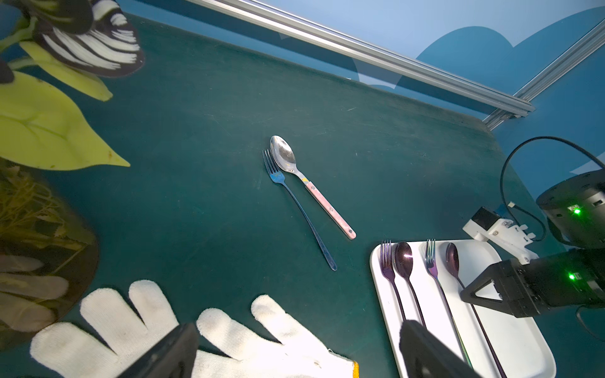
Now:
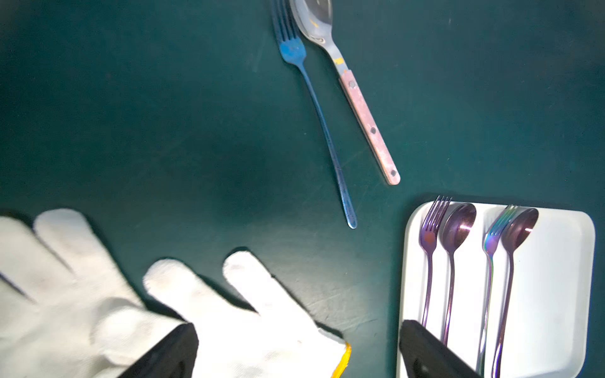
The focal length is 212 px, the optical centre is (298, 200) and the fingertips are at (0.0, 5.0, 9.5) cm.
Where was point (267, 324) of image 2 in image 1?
[290, 352]
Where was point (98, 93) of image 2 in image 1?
[171, 210]
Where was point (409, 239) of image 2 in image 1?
[374, 273]
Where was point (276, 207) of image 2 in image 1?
[281, 263]
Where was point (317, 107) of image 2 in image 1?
[296, 201]
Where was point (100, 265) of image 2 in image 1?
[166, 316]
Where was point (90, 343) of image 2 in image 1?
out of view
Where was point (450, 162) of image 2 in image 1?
[383, 221]
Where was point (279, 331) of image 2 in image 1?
[299, 357]
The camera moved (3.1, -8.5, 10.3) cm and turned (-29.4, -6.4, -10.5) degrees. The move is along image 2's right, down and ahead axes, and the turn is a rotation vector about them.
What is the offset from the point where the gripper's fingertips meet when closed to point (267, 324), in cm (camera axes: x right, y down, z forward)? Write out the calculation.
Match in image 1: (290, 352)
Lens distortion: small
Without the rotation = (290, 352) rotated by (29.4, 6.4, 10.5) degrees = (300, 222)
Disparity in y = 222 - 324 = -102 px
Pixels from centre = 222 - 200 = 22 px
Depth = (focal length × move down - pixels from centre × move ahead) / disparity = (212 × (-8.5) - 22 × 10.3) / (-102) = (-1802 - 226.6) / (-102) = -2028.6 / (-102) = 19.9 cm
Right of the camera ≈ -2.9 cm
Down from the camera ≈ 10.8 cm
From the fingertips = (right, down, depth) - fingertips = (-2.9, 10.8, 19.9) - (0.0, 5.0, 9.5) = (-2.9, 5.8, 10.4) cm
Between the fingers? no
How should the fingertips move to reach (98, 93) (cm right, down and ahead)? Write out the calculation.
Match in image 1: (171, 210)
Lens distortion: small
Without the rotation = (171, 210) rotated by (29.4, 6.4, 10.5) degrees = (197, 72)
Disparity in x = 197 - 98 = 99 px
Pixels from centre = 197 - 298 = -101 px
Depth = (focal length × move right - pixels from centre × move ahead) / disparity = (212 × 3.1 - (-101) × 10.3) / 99 = (657.2 - (-1040.3)) / 99 = 1697.5 / 99 = 17.1 cm
Right of the camera ≈ -16.2 cm
Down from the camera ≈ -8.2 cm
From the fingertips = (right, down, depth) - fingertips = (-16.2, -8.2, 17.1) - (0.0, 5.0, 9.5) = (-16.2, -13.2, 7.6) cm
Between the fingers? no
